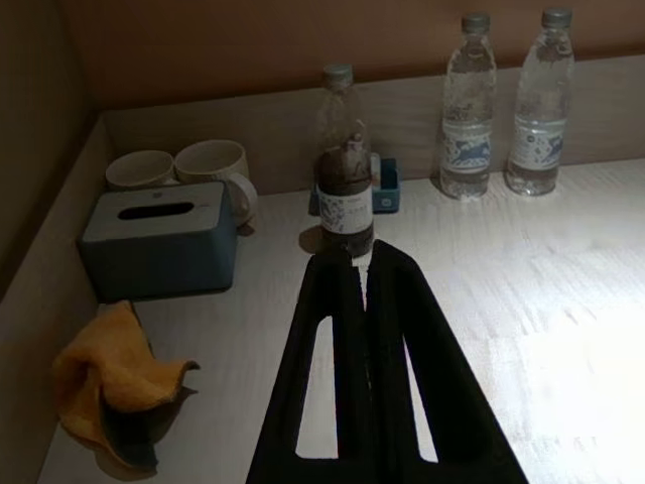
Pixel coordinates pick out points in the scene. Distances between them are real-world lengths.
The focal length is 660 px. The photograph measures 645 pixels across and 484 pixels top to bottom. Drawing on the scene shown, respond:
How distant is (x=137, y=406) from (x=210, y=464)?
84 mm

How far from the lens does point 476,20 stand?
77.9 centimetres

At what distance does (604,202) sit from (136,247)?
58.9 centimetres

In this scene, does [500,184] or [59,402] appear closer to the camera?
[59,402]

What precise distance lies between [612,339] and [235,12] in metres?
0.567

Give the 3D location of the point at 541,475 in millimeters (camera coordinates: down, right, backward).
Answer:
(196, 184, -541)

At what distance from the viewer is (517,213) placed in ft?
2.817

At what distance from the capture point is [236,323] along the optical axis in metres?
0.730

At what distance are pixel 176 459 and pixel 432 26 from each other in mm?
595

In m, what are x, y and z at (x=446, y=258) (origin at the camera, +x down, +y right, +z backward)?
(0.021, 0.149, -0.792)

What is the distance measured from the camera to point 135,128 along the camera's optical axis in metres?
0.872

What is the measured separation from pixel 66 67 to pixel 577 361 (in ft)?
2.157

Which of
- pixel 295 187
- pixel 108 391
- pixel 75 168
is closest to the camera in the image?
pixel 108 391

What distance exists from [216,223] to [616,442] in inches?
17.75

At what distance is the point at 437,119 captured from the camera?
0.885 meters

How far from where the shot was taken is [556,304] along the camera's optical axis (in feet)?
2.341

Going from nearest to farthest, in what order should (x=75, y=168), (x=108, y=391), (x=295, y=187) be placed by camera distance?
(x=108, y=391) < (x=75, y=168) < (x=295, y=187)

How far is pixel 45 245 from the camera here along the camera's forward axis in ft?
2.133

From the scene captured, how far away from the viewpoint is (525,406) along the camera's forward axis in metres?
0.604

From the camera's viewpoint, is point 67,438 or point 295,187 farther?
point 295,187

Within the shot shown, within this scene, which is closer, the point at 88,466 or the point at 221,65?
the point at 88,466

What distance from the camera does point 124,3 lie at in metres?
0.795

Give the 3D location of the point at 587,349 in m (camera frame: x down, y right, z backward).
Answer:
(0.108, 0.264, -0.655)
